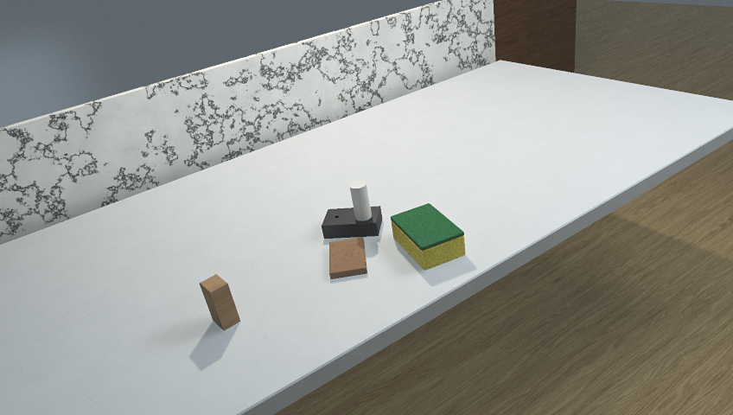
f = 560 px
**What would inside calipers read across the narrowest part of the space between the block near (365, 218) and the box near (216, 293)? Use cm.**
20.3

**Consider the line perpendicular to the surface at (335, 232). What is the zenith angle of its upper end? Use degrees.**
90

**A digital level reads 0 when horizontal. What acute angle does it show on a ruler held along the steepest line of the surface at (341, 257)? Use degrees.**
0

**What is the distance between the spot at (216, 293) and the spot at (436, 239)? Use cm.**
30.9

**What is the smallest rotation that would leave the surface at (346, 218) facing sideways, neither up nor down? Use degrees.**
90

